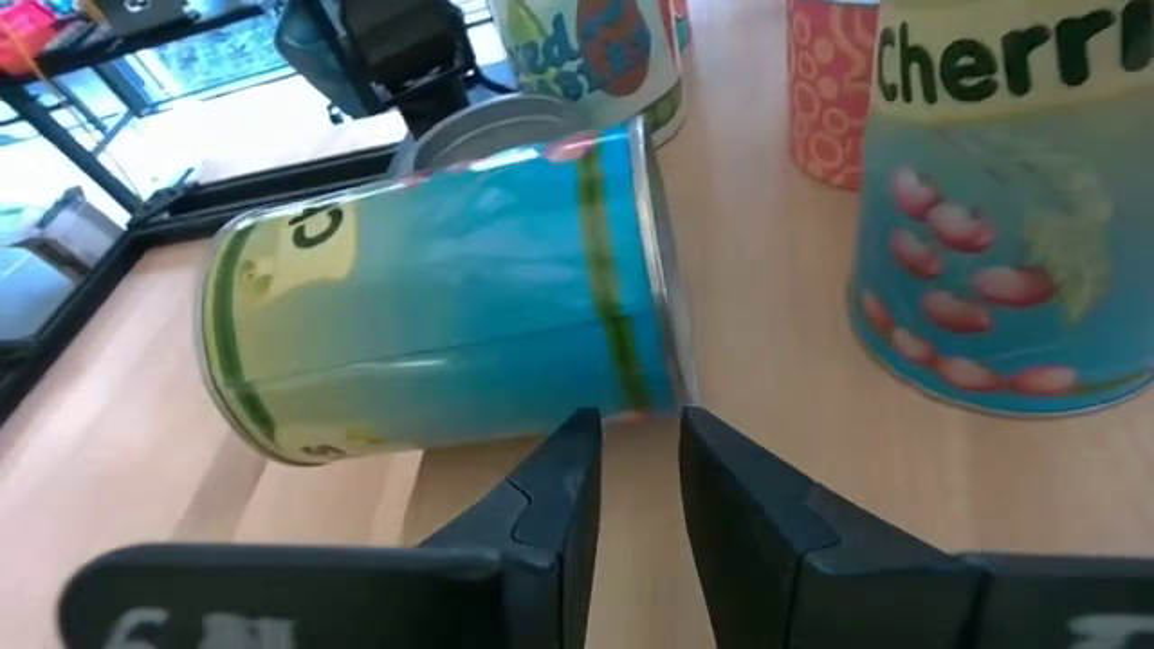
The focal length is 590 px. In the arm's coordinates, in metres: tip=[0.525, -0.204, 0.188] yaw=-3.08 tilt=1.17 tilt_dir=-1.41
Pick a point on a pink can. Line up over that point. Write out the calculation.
Pink can: at (839, 91)
Going straight down, the gripper lands at: (662, 525)
Offset right in the image ≈ 0.066 m
Offset up in the image ≈ 0.100 m
Image right, in the arm's axes = (cos(yaw), sin(yaw)) = (cos(-3.08), sin(-3.08)) = (-0.998, -0.062)
Image up, in the arm's axes = (-sin(yaw), cos(yaw)) = (0.062, -0.998)
Move = offset right * image right + offset up * image up = 0.066 * (-0.998, -0.062) + 0.100 * (0.062, -0.998) = (-0.060, -0.104) m
Target = tip + move = (0.525, -0.204) + (-0.060, -0.104) = (0.465, -0.308) m
Length of the move = sqrt((-0.060)^2 + (-0.104)^2) = 0.120 m
Lined up before the move (within 0.02 m)? 0.120 >= 0.02, so no
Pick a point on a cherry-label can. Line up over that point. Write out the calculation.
Cherry-label can: at (1001, 235)
Going straight down, the gripper lands at: (662, 525)
Offset right in the image ≈ 0.068 m
Offset up in the image ≈ 0.019 m
Image right, in the arm's axes = (cos(yaw), sin(yaw)) = (cos(-3.08), sin(-3.08)) = (-0.998, -0.062)
Image up, in the arm's axes = (-sin(yaw), cos(yaw)) = (0.062, -0.998)
Move = offset right * image right + offset up * image up = 0.068 * (-0.998, -0.062) + 0.019 * (0.062, -0.998) = (-0.067, -0.023) m
Target = tip + move = (0.525, -0.204) + (-0.067, -0.023) = (0.458, -0.227) m
Length of the move = sqrt((-0.067)^2 + (-0.023)^2) = 0.071 m
Lined up before the move (within 0.02 m)? 0.071 >= 0.02, so no
